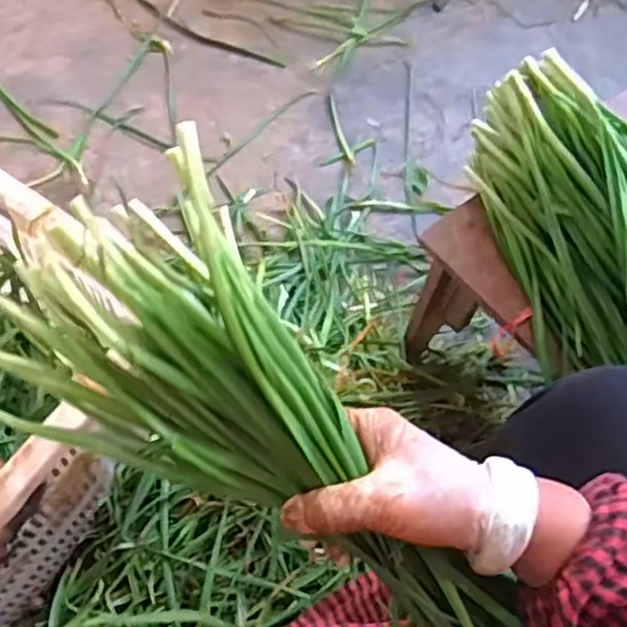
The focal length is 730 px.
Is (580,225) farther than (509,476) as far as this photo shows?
Yes

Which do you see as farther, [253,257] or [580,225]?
[253,257]

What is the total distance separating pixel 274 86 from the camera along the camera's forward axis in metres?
1.153

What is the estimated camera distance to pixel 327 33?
1233mm

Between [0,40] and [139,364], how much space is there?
1.028 metres

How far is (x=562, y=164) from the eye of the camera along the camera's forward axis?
2.069 feet

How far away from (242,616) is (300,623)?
0.132m

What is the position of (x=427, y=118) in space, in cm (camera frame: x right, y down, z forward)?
(17.0, -28.3, 116.9)

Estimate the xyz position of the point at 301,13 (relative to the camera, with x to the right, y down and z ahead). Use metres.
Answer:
(-0.021, -0.462, 1.253)

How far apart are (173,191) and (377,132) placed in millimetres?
321

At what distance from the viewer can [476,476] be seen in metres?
0.377

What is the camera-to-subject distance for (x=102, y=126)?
113.7 centimetres

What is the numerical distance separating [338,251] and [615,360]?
0.467 meters

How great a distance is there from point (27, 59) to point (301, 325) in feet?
2.132

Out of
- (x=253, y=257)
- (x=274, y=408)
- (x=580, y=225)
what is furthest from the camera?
(x=253, y=257)

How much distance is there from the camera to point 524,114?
0.642m

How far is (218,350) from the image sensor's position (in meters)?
0.356

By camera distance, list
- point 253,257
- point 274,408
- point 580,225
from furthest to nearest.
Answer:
point 253,257
point 580,225
point 274,408

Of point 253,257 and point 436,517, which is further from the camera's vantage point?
point 253,257

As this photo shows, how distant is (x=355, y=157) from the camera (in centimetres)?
113.1

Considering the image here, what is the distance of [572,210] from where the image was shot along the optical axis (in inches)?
24.86

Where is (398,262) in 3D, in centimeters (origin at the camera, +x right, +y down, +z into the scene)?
(11.7, -6.4, 104.7)

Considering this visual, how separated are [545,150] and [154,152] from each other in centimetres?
64.8
